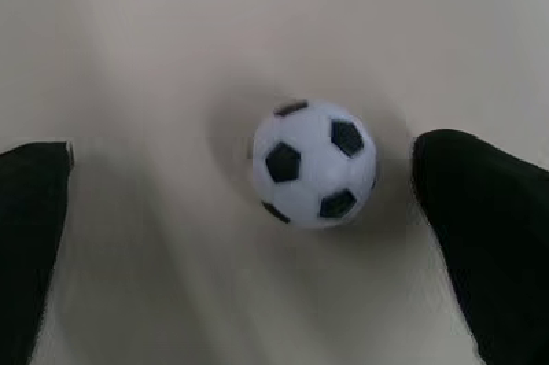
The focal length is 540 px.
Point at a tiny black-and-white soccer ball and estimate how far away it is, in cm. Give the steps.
Pixel: (313, 163)
Edge pixels: (314, 100), (314, 228)
Size in the image = 228 - 100 = 128 px
Real size ≈ 2.2 cm
Depth = focal length · real size / size in the image = 540 · 2.2 / 128 = 9.3 cm
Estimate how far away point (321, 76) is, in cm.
10.9
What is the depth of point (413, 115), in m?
0.11
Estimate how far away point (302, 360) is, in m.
0.09
